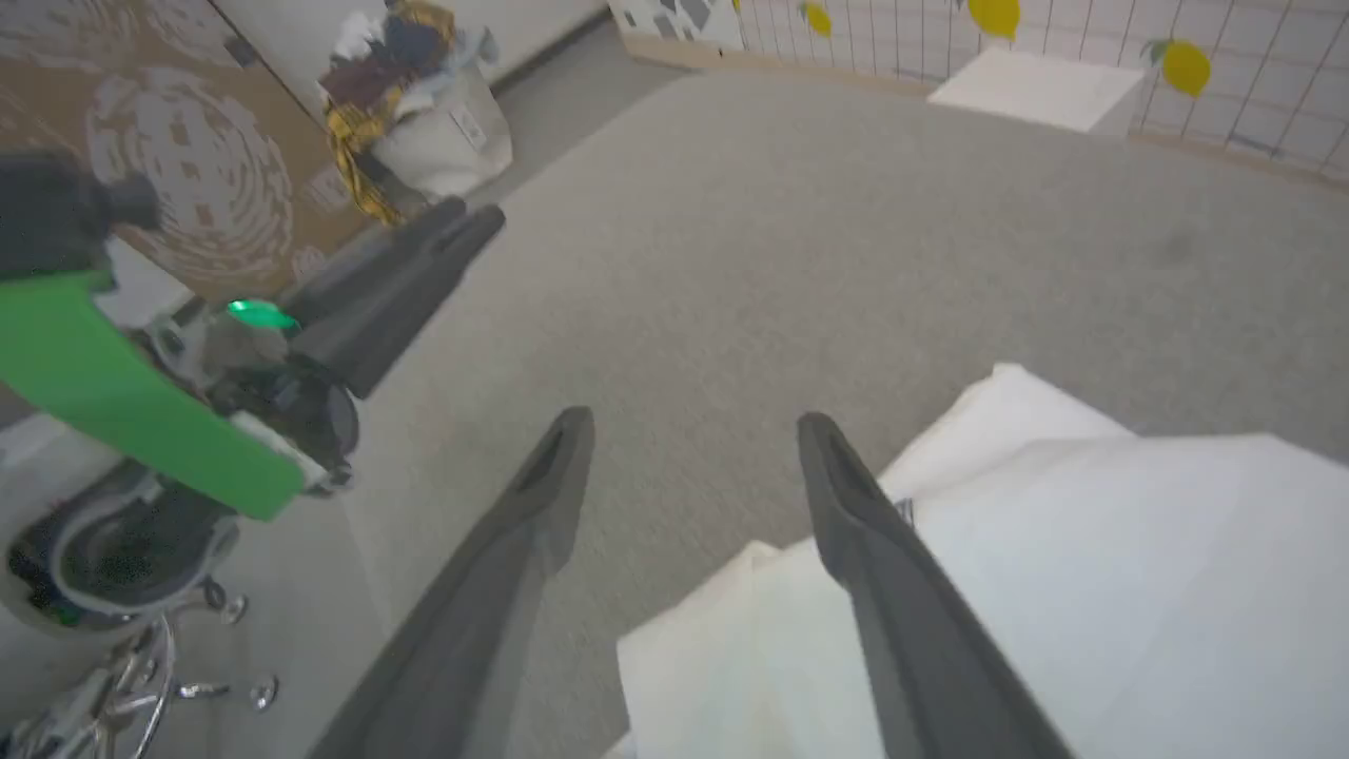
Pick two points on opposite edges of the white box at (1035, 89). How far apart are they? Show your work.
Actual size ≈ 22.9 cm
Edge pixels: (953, 76), (1135, 105)
Size in the image = √((1135 − 953)² + (105 − 76)²) = 184 px
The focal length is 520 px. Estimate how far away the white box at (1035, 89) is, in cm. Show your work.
Depth = focal length × actual size / size in the image = 520 × 22.9 / 184 = 64.7 cm
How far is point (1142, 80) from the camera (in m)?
0.622
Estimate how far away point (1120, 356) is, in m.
0.201
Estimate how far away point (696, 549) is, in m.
0.214
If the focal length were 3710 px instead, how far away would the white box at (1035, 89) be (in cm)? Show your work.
Depth = focal length × actual size / size in the image = 3710 × 22.9 / 184 = 461.7 cm
